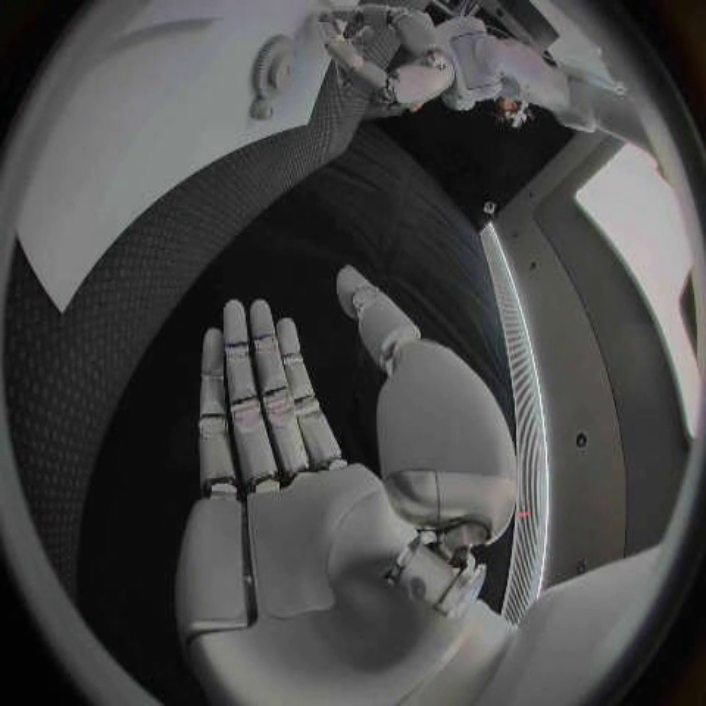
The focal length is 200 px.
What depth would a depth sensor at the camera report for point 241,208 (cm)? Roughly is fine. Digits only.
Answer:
25
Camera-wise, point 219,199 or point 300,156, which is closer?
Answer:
point 219,199
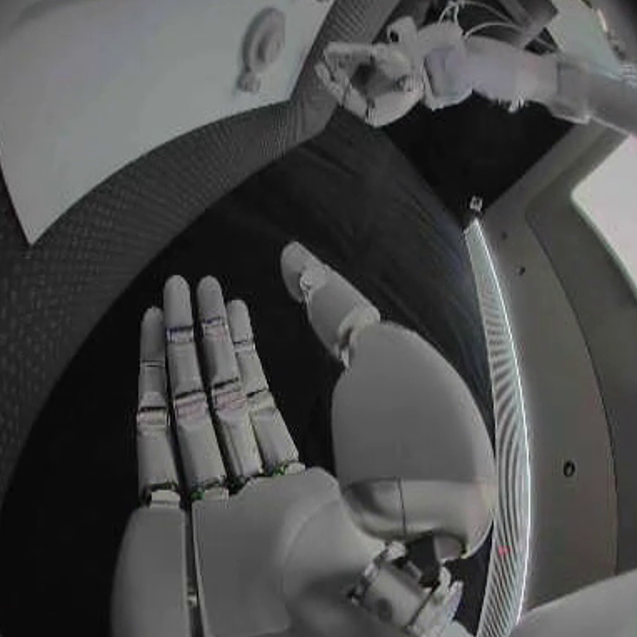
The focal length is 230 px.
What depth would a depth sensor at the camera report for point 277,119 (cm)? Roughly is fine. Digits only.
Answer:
35
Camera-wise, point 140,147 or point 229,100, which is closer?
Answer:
point 140,147
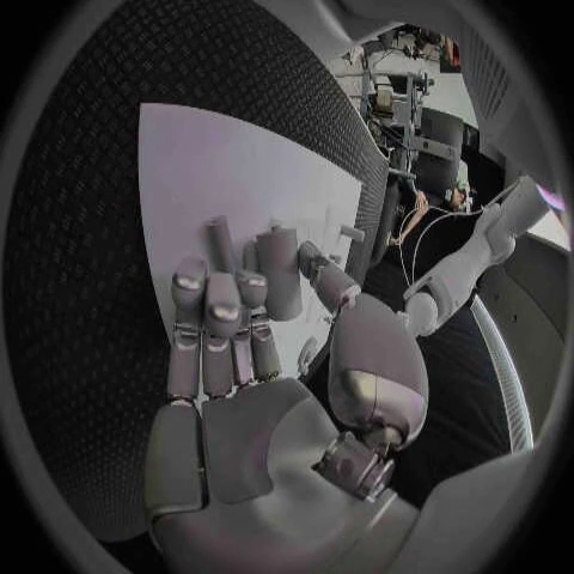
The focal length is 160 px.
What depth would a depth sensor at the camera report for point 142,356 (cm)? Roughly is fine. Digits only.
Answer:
10
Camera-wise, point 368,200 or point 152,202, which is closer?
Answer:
point 152,202
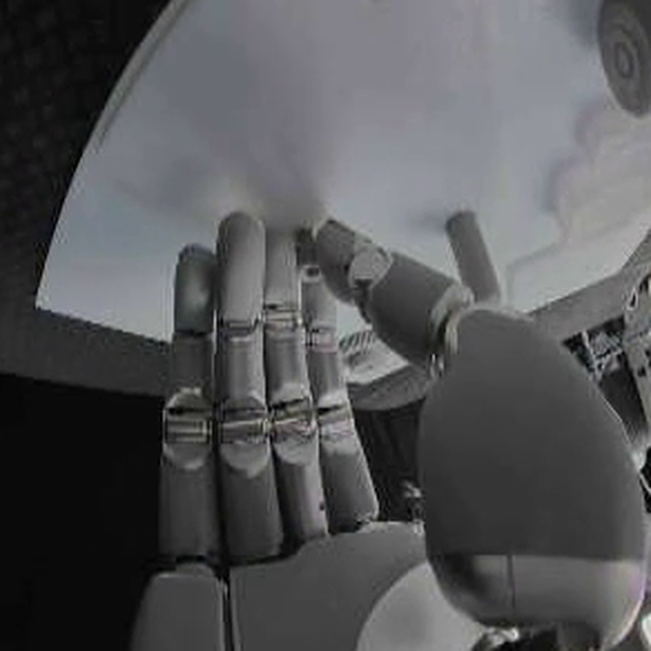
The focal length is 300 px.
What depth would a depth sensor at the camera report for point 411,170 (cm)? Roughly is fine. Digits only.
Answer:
12
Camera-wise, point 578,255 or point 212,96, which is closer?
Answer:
point 212,96
